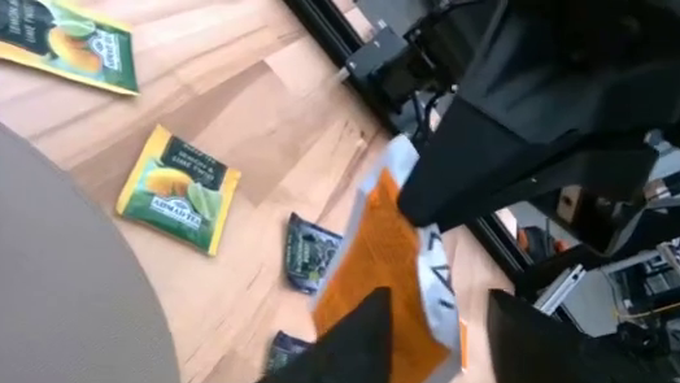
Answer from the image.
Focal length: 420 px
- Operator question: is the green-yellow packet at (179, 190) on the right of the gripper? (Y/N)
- N
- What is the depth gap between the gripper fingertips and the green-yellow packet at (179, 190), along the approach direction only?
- 181mm
